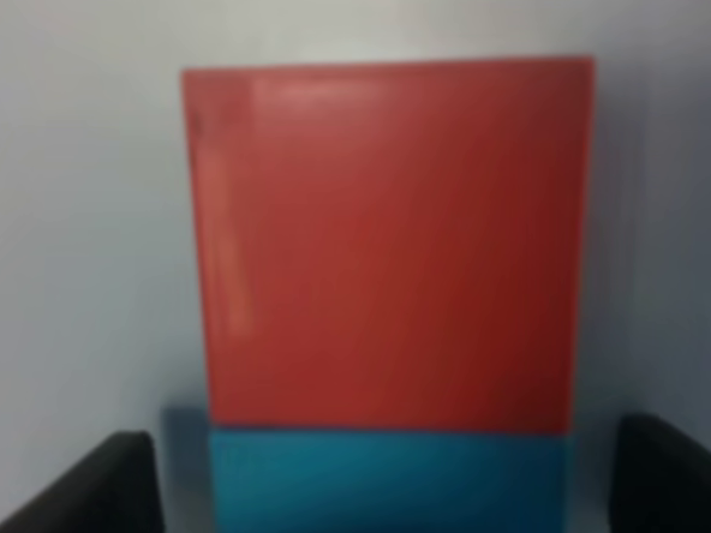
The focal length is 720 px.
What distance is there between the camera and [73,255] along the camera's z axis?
0.114 metres

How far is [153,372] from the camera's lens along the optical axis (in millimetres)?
120

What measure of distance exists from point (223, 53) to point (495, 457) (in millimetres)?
69

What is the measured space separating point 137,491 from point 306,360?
0.125 ft

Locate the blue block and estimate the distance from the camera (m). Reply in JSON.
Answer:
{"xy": [388, 498], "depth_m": 0.096}

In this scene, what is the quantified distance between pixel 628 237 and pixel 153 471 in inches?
3.25

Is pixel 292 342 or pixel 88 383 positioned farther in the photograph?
pixel 88 383

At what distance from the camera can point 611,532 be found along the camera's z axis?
11.9 centimetres

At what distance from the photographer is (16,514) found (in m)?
0.091

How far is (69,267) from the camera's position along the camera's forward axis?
0.115 meters

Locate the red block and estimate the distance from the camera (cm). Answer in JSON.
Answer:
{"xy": [388, 238], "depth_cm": 8.6}

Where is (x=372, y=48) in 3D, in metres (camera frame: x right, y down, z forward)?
(0.003, -0.032, 0.107)

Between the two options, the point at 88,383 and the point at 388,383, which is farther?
the point at 88,383

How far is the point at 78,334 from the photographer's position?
0.387 feet

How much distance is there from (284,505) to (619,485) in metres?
0.055

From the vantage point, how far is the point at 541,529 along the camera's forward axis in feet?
0.313

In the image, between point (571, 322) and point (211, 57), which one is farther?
point (211, 57)

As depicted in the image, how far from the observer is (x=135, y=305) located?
0.381ft

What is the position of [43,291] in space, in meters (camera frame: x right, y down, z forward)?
(-0.050, 0.004, 0.116)
